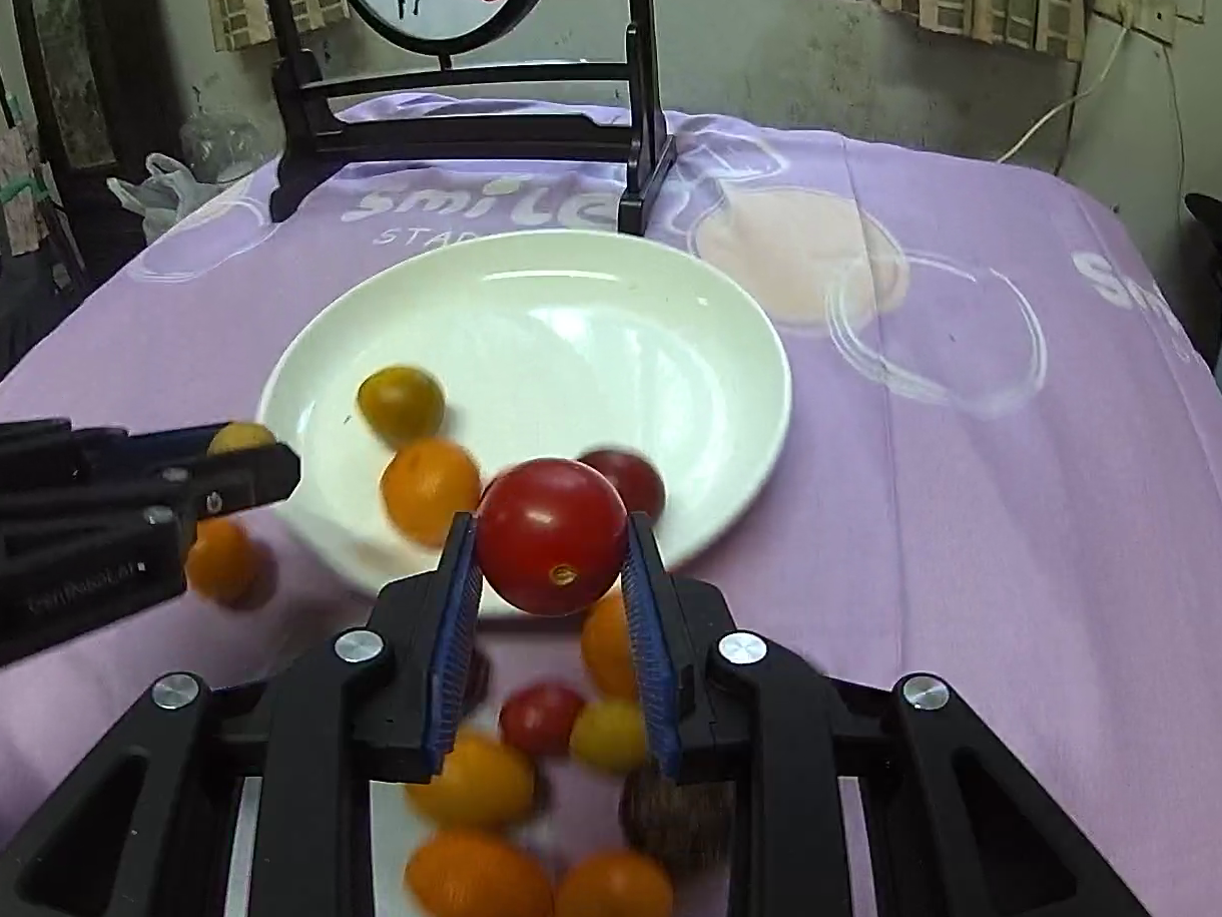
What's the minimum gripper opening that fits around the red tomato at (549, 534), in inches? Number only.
1.1
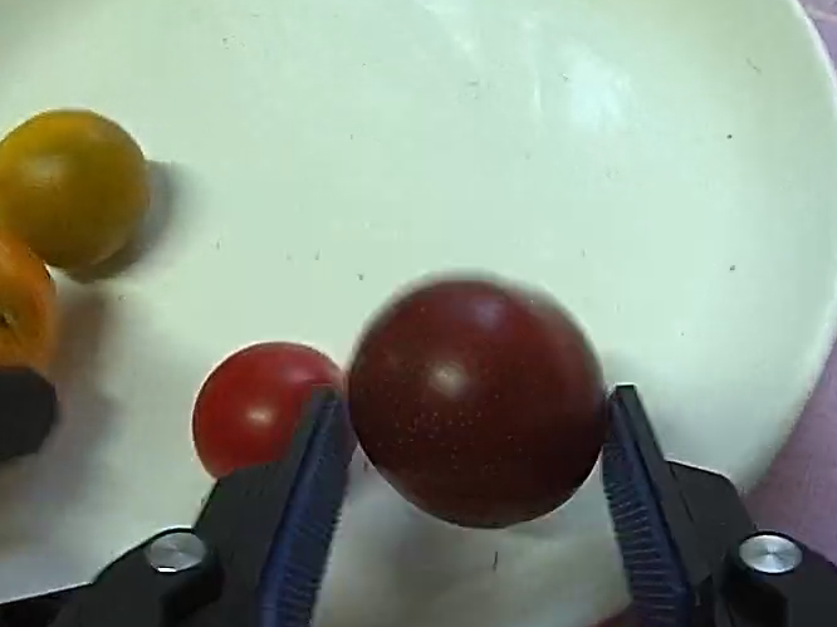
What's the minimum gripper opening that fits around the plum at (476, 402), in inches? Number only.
1.6
